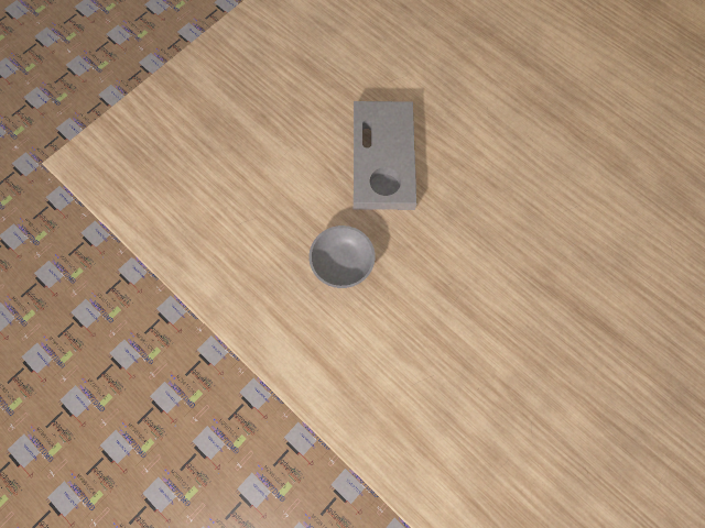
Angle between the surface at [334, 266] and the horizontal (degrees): 1°
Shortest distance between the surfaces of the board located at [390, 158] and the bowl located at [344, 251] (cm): 3 cm
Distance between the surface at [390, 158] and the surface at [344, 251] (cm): 13 cm
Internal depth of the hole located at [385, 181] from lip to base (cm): 2 cm
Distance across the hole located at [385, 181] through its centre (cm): 4 cm
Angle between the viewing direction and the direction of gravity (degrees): 17°
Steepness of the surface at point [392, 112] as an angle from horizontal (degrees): 0°
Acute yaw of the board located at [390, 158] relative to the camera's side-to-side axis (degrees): 90°
